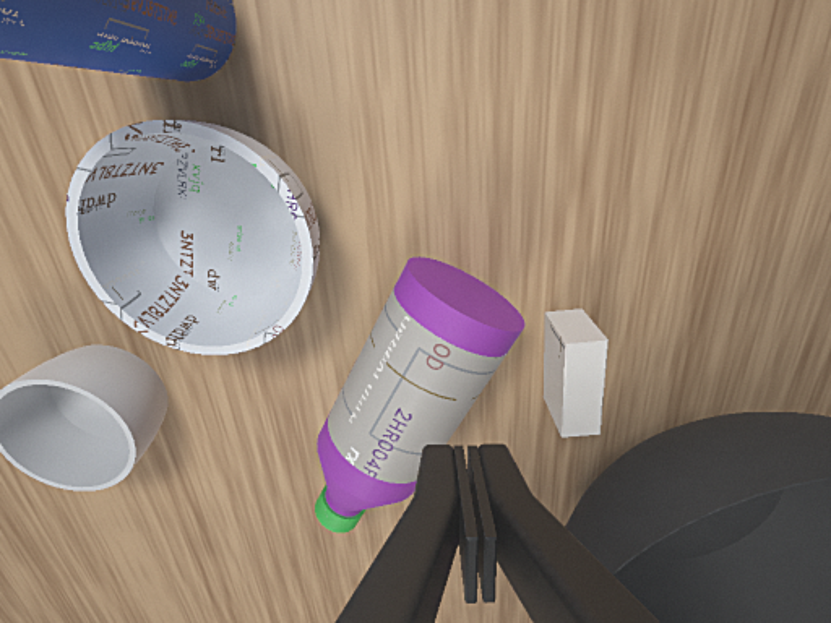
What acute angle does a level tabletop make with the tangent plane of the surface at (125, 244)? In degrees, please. 80
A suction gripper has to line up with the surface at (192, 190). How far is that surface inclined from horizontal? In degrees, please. 0
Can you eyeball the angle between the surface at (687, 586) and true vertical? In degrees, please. 51
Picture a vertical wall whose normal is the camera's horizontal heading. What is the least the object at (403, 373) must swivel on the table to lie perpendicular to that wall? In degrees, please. 27
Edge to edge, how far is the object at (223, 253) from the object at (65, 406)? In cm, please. 5
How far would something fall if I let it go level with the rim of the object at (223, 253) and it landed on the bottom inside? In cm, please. 5
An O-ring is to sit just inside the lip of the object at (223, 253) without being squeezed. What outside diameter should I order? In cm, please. 10
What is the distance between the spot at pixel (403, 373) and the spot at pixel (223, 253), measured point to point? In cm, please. 12
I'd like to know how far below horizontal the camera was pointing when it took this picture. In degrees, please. 66
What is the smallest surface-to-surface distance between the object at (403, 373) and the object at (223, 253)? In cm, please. 4
